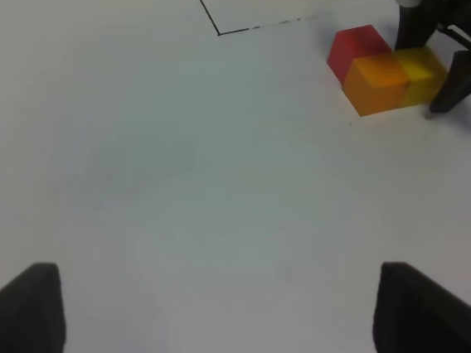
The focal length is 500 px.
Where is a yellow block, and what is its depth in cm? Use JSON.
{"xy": [425, 71], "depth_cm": 45.1}
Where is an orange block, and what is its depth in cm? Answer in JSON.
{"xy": [376, 84], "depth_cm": 44.3}
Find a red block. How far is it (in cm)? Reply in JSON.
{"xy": [363, 41], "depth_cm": 47.7}
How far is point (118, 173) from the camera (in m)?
0.423
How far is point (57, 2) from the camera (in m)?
0.559
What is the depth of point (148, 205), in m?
0.405
